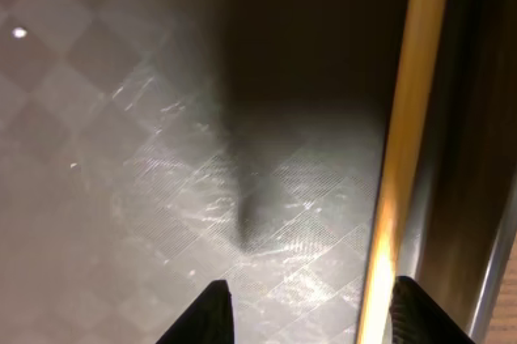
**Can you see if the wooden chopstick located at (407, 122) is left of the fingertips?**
No

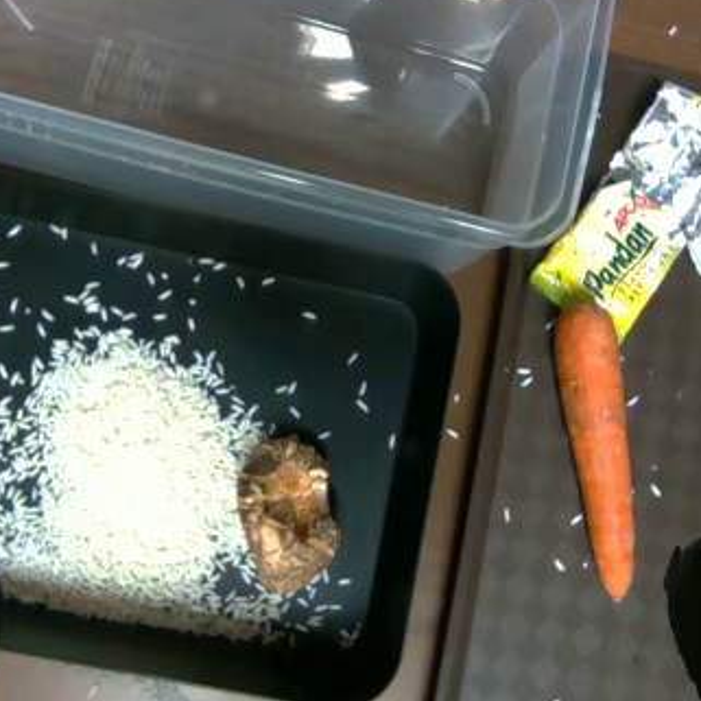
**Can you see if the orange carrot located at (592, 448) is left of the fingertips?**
No

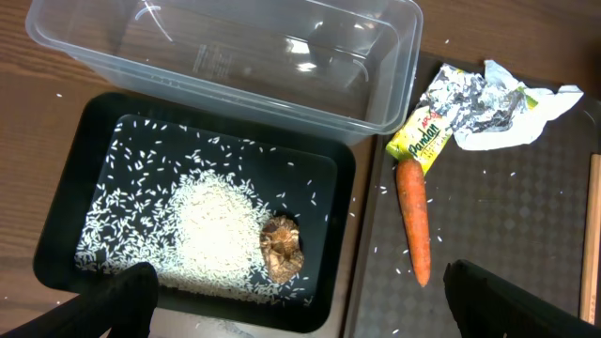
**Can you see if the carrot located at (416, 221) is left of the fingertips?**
No

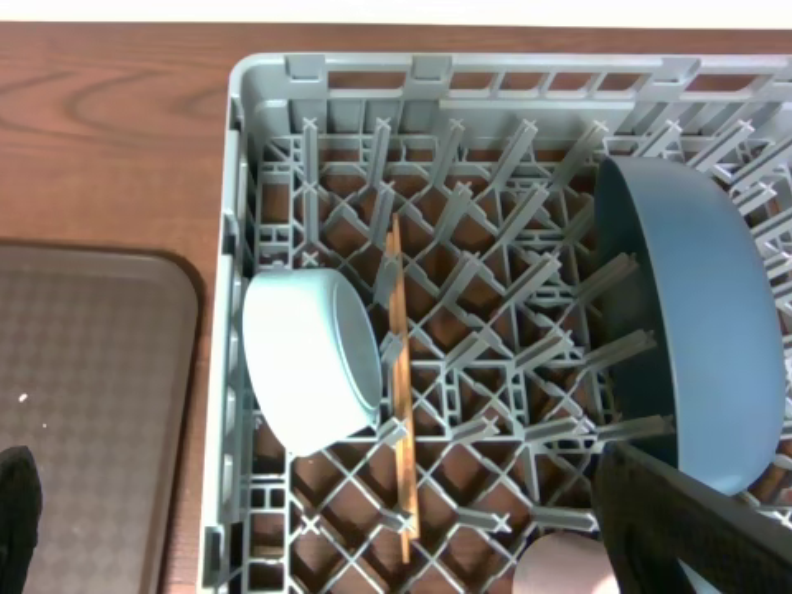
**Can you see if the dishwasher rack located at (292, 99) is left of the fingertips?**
Yes

